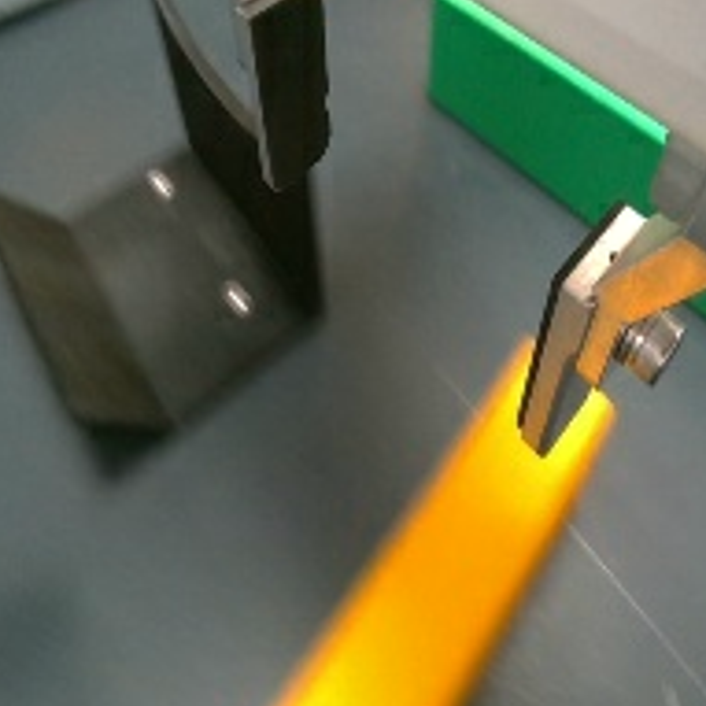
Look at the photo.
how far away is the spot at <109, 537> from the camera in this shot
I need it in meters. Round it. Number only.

0.22

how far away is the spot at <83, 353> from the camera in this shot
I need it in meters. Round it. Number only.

0.23

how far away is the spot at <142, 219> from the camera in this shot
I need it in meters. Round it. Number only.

0.29

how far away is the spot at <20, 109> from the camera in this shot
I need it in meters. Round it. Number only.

0.35

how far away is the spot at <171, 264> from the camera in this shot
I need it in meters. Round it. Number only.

0.28

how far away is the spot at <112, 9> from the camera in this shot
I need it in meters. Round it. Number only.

0.40

